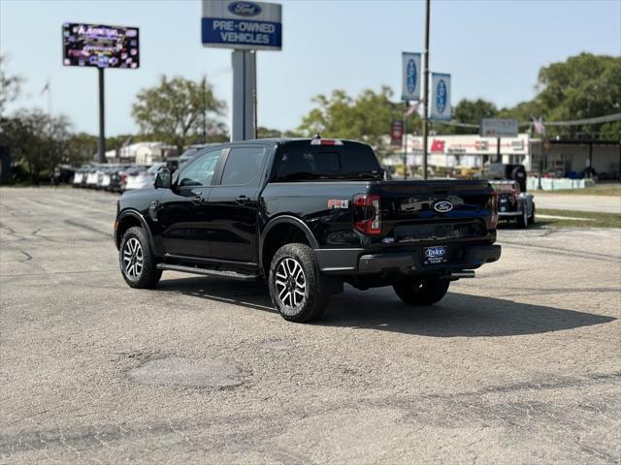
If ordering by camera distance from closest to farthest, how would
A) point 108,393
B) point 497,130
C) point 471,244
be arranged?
point 108,393 → point 471,244 → point 497,130

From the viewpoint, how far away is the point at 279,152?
8883 mm

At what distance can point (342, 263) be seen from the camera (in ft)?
25.1

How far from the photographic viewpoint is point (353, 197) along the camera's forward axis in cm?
757

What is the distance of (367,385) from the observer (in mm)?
5793

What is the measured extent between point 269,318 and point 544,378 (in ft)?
10.7

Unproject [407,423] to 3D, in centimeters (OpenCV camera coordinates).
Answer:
(59, 118, 494)

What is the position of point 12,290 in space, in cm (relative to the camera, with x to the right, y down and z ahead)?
(-380, 73, 1024)

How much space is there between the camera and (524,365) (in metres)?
6.33

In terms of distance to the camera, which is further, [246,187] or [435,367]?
[246,187]

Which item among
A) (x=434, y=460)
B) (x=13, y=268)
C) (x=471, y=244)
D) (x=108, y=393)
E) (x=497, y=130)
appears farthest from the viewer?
(x=497, y=130)

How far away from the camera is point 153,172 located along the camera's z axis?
127 ft

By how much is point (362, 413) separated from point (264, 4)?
1447 inches

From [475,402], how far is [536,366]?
45.3 inches

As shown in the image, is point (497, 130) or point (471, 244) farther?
point (497, 130)

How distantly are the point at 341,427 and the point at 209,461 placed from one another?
91 cm

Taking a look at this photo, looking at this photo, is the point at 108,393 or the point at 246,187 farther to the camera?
the point at 246,187

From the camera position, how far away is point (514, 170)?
1035 inches

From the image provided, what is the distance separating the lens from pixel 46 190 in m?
54.9

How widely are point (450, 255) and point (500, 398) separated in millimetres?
2840

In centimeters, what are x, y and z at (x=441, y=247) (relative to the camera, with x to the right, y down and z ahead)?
(130, 15, 805)

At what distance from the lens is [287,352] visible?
684cm

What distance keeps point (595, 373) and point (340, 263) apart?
257cm
